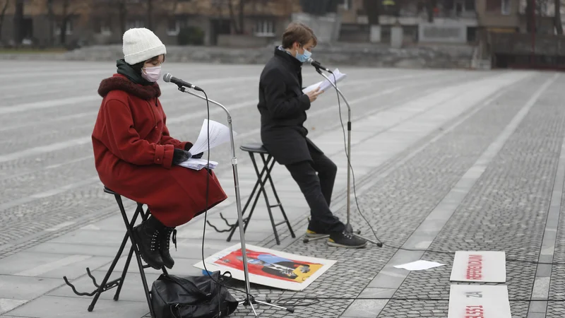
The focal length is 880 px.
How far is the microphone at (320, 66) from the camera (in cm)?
725.0
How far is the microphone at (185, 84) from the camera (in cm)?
514.8
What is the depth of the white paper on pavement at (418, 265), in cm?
685.2
